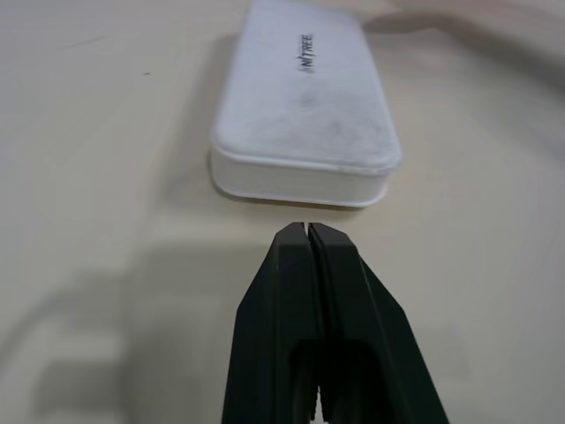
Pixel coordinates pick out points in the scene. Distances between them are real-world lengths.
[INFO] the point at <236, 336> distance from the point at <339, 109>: 12.4 centimeters
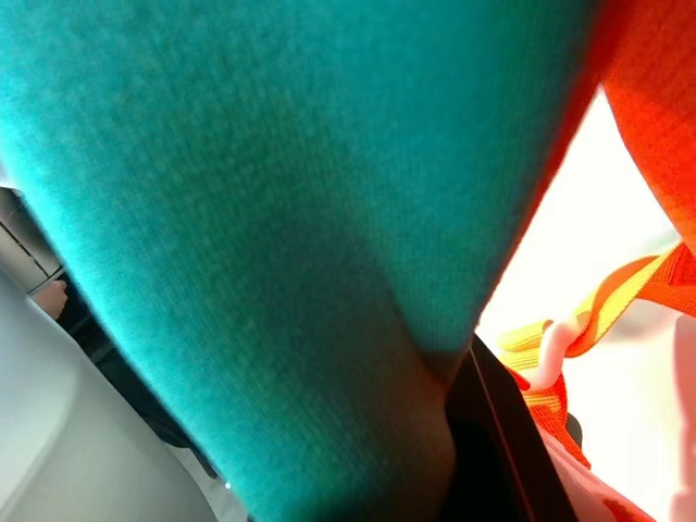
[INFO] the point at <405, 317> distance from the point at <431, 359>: 0.7 centimeters
